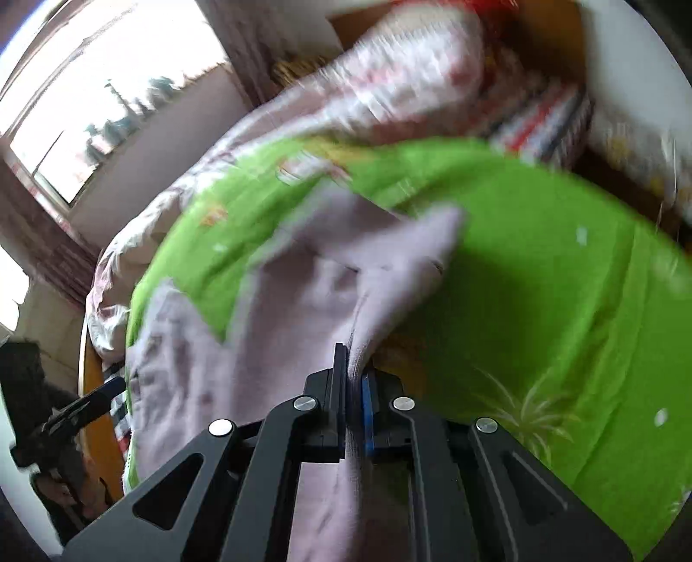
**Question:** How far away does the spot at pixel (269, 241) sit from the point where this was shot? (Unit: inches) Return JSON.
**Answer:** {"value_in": 8}

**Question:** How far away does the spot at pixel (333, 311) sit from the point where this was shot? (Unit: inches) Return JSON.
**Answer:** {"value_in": 6}

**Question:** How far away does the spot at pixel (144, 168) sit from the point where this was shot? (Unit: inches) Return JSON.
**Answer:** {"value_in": 53}

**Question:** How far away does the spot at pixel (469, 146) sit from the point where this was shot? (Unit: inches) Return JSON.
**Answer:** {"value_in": 8}

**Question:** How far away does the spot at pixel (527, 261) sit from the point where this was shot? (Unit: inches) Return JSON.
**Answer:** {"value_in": 5}

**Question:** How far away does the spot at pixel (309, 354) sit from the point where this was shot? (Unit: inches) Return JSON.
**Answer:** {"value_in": 6}

